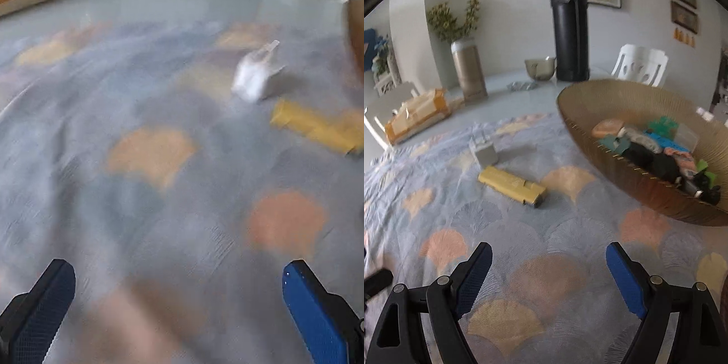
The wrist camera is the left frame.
[request] How far is the white charger at pixel 257,78 from where the picture was taken, in inches?
[reply] 8.5
[request] Find the depth of the surface at 248,219. (Unit: inches)
[reply] 6.7
[request] If you measured straight from the surface at 362,253 to the white charger at pixel 257,78 with a ruler, what would you get, in inches?
[reply] 5.7
[request] Estimate, in the real 3D scene, the distance from the surface at 248,219 to the surface at 288,321. (Unit: inches)
[reply] 2.4
[request] Now find how far the surface at 49,125 is from the surface at 233,158. (Unit: inches)
[reply] 4.8
[request] Nearer to camera: the surface at 61,60, or the surface at 362,253?
[reply] surface at 362,253
[request] Please report the distance between the lens and the surface at 49,125. (Unit: inches)
[reply] 7.3
[request] For the surface at 233,158 and the surface at 288,321, which is farther from the camera?
[reply] surface at 233,158
